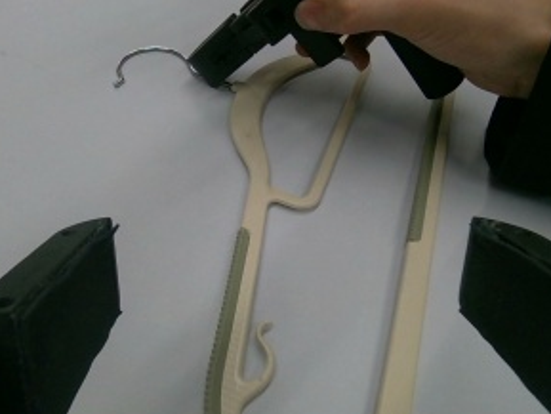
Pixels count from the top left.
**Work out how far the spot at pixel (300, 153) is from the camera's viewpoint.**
It's about 8.9 in away.

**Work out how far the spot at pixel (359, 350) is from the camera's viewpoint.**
It's about 6.3 in away.

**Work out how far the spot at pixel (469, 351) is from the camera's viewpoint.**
It's about 6.5 in away.

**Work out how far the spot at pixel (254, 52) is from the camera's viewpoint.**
It's about 9.1 in away.

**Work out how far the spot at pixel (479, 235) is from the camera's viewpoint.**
It's about 3.6 in away.

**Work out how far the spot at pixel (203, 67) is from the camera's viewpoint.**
It's about 9.6 in away.

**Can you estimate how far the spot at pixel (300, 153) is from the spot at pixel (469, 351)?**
Looks like 4.8 in.

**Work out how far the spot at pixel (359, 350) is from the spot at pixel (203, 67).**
I get 7.0 in.

